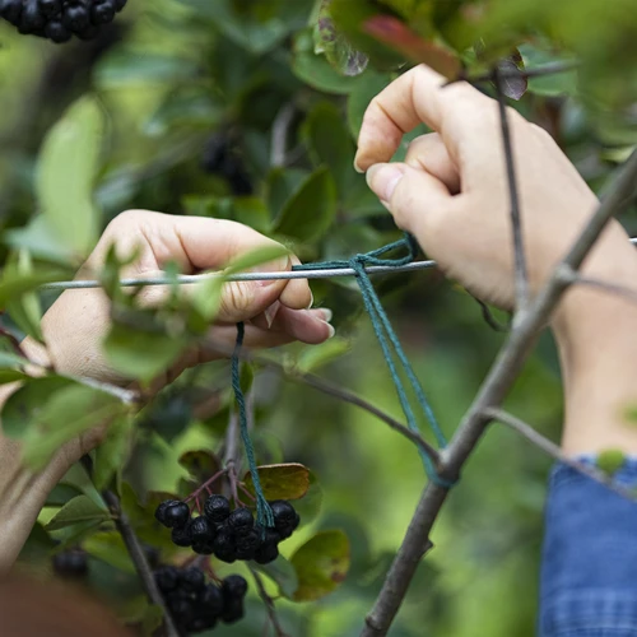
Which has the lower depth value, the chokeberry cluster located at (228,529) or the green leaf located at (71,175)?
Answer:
The green leaf
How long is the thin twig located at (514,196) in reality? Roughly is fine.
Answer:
Approximately 8 centimetres
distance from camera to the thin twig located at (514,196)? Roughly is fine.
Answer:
Approximately 49 centimetres
